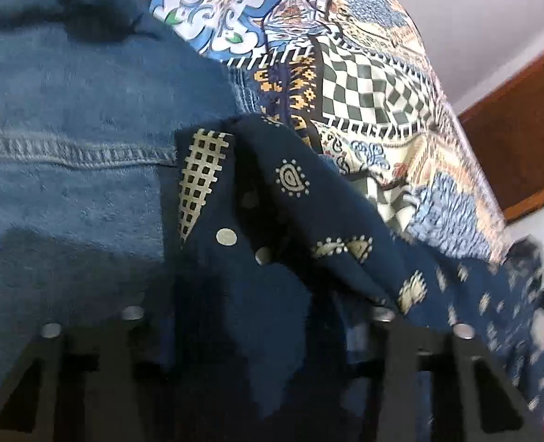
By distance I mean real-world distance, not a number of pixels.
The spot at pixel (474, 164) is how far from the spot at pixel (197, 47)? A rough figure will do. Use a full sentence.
In the real scene, the spot at pixel (197, 47) and the spot at pixel (474, 164) are separated by 19 in, point to point.

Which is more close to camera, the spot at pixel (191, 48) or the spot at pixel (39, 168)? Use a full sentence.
For the spot at pixel (191, 48) versus the spot at pixel (39, 168), closer to the camera is the spot at pixel (39, 168).

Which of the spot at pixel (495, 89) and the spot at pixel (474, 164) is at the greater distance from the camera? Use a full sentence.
Given the spot at pixel (495, 89) and the spot at pixel (474, 164), the farther one from the lens is the spot at pixel (495, 89).

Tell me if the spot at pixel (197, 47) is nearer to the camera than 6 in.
No

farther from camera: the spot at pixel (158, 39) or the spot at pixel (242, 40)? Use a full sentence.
Between the spot at pixel (158, 39) and the spot at pixel (242, 40), the object deeper in the scene is the spot at pixel (242, 40).

